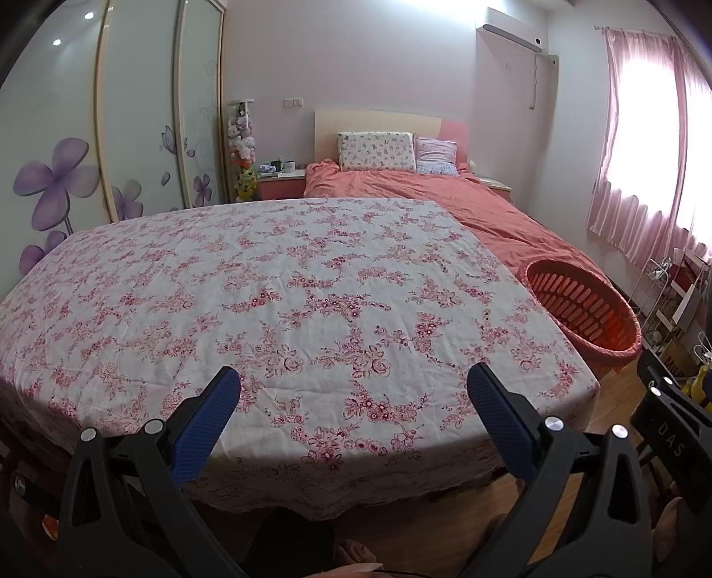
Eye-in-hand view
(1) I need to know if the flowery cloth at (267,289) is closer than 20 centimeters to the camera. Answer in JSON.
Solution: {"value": false}
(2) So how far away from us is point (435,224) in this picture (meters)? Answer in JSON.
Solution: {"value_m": 0.524}
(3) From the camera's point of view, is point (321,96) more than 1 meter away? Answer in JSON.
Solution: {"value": true}
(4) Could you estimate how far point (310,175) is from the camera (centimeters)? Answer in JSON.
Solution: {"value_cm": 200.2}
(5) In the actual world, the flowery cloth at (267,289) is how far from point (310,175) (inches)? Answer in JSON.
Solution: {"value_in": 75.6}
